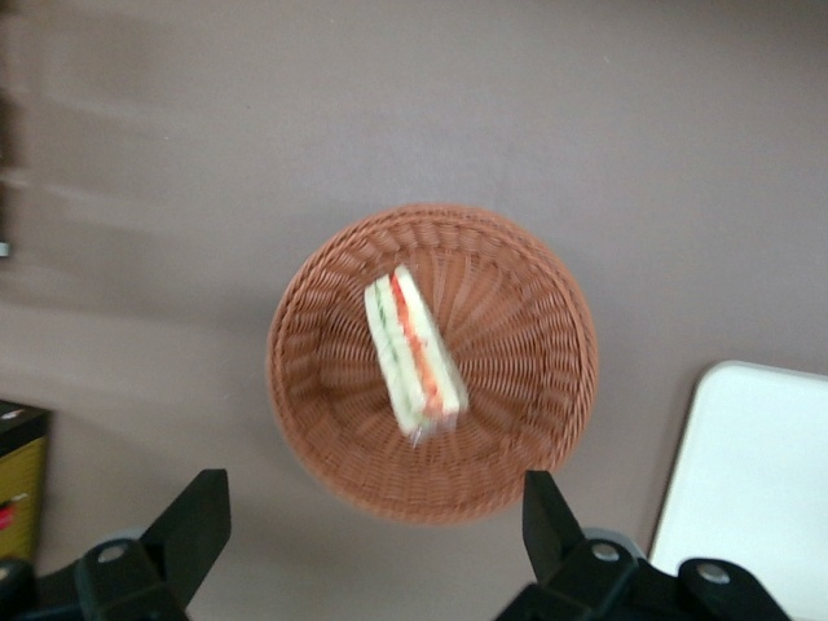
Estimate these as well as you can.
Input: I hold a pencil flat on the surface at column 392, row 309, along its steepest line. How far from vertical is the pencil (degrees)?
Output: 39°
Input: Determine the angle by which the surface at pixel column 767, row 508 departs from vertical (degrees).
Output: 90°
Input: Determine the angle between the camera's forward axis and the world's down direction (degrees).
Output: 8°
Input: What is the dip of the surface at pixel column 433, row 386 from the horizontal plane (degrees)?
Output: 39°
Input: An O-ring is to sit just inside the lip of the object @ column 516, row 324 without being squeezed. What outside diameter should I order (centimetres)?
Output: 27.2 cm
